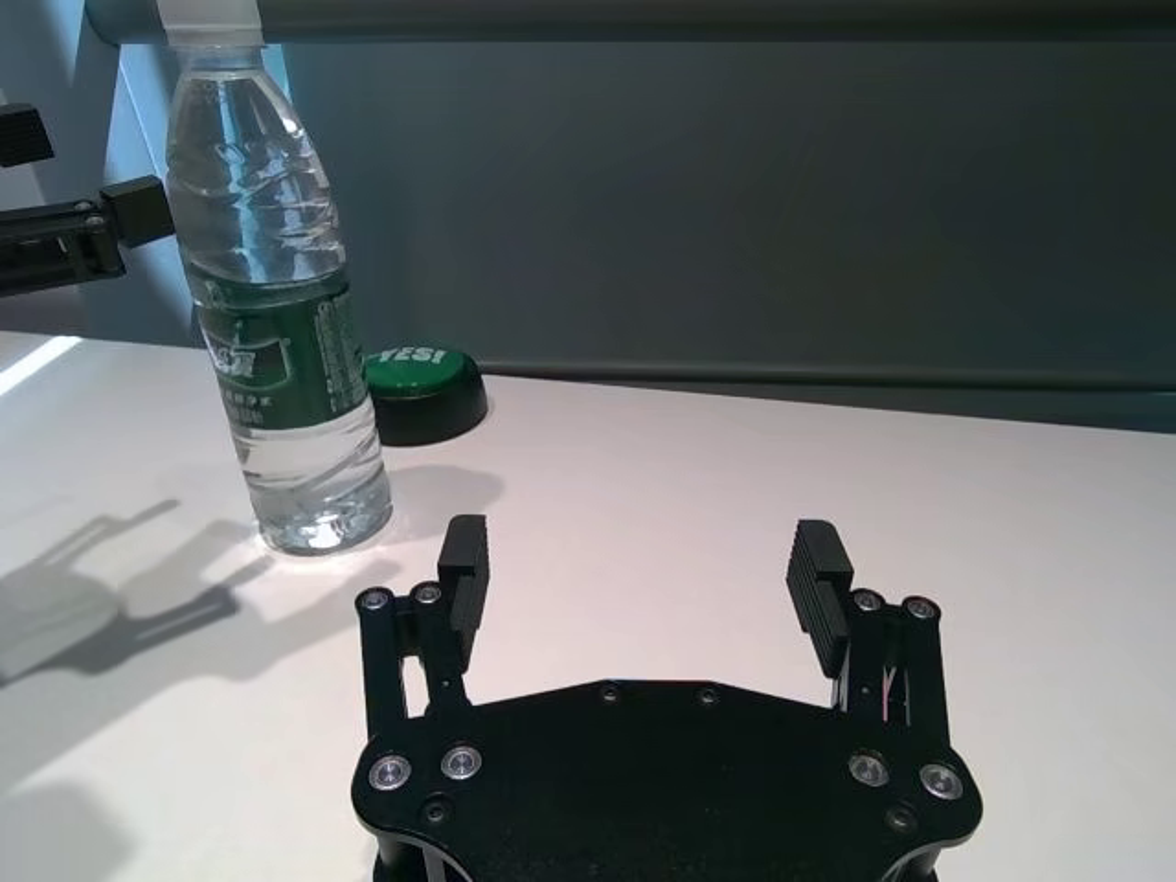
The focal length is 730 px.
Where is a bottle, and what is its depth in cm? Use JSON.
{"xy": [247, 182], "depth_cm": 25.4}
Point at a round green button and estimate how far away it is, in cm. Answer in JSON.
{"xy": [407, 372], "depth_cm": 42.7}
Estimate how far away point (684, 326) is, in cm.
101.2
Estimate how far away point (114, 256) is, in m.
0.214
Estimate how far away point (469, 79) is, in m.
0.870
